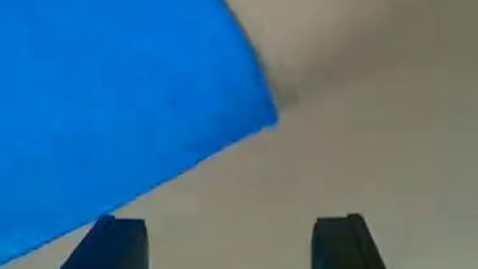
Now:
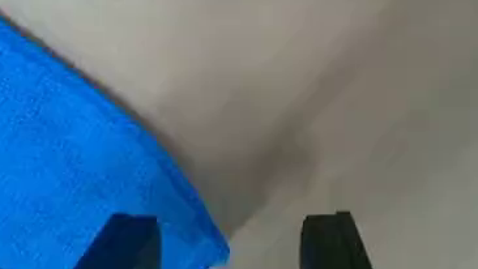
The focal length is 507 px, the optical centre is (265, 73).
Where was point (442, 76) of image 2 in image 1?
[425, 50]
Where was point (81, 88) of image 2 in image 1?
[217, 0]
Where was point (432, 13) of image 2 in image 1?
[431, 13]
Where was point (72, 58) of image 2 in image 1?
out of view
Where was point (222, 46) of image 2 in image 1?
out of view
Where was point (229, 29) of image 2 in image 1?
out of view
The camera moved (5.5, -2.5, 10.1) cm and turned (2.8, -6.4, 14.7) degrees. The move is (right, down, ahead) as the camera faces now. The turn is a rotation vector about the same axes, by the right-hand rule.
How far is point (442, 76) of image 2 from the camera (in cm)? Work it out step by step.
Same point in image 1: (425, 50)
Lens distortion: small
With the camera's turn undone = (425, 50) rotated by (-2.8, 6.4, -14.7) degrees = (480, 25)
Shift in y = 25 − 76 = -51 px
Pixels from centre = 25 − 73 = -48 px
Depth = (focal length × move down − pixels from centre × move ahead) ÷ shift = (507 × (-2.5) − (-48) × 10.1) ÷ (-51) = (-1267.5 − (-484.8)) ÷ (-51) = -782.7 ÷ (-51) = 15.3 cm
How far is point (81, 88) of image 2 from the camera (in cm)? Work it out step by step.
Same point in image 1: (217, 0)
Lens distortion: small
With the camera's turn undone = (217, 0) rotated by (-2.8, 6.4, -14.7) degrees = (260, 32)
Shift in x = 260 − 81 = 179 px
Pixels from centre = 260 − 265 = -5 px
Depth = (focal length × move right − pixels from centre × move ahead) ÷ shift = (507 × 5.5 − (-5) × 10.1) ÷ 179 = (2788.5 − (-50.5)) ÷ 179 = 2839 ÷ 179 = 15.9 cm
